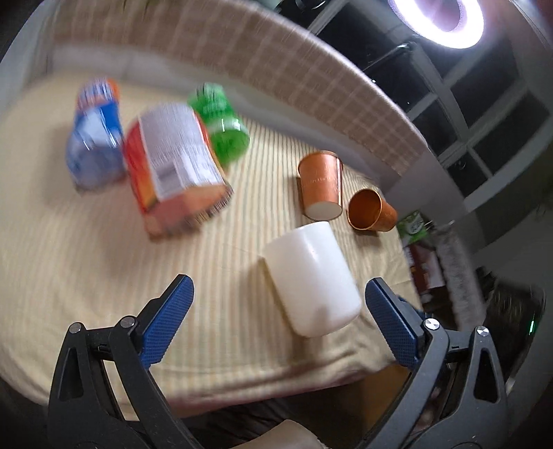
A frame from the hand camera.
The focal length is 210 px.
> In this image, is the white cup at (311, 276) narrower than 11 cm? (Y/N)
Y
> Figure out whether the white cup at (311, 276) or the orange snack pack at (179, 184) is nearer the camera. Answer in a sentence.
That would be the orange snack pack.
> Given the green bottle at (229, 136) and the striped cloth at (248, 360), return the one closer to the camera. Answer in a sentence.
It looks like the striped cloth is nearer.
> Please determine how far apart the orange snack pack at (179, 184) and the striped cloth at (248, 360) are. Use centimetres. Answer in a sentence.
I'd say 15.4 cm.
